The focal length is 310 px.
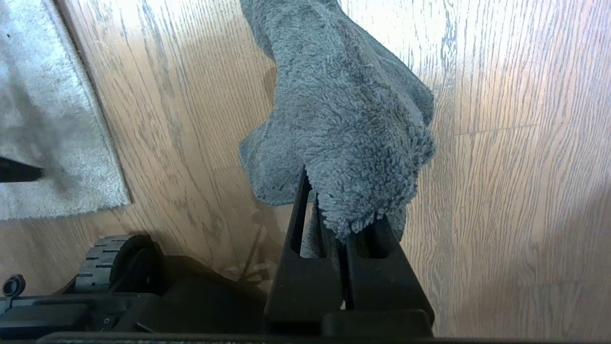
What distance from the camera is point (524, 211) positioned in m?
0.515

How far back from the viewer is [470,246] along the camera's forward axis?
541mm

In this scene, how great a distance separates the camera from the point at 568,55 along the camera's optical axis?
0.423 m

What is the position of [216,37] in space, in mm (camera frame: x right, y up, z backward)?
(-121, 183, -418)

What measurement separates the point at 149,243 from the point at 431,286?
0.522 metres

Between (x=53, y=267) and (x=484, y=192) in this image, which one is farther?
(x=53, y=267)

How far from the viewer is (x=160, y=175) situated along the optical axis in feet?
1.622

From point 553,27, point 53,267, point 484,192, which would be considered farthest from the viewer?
point 53,267

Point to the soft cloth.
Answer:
(344, 109)

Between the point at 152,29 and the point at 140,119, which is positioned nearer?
the point at 152,29

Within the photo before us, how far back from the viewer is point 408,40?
41.6 centimetres

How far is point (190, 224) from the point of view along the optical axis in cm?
52.8

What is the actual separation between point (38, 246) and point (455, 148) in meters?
0.745

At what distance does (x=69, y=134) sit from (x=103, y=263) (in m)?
0.199

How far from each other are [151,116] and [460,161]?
0.485 meters

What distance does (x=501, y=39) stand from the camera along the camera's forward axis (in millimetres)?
414

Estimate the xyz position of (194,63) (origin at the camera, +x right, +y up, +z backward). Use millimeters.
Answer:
(-156, 151, -431)

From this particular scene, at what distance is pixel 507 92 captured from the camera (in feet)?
1.448
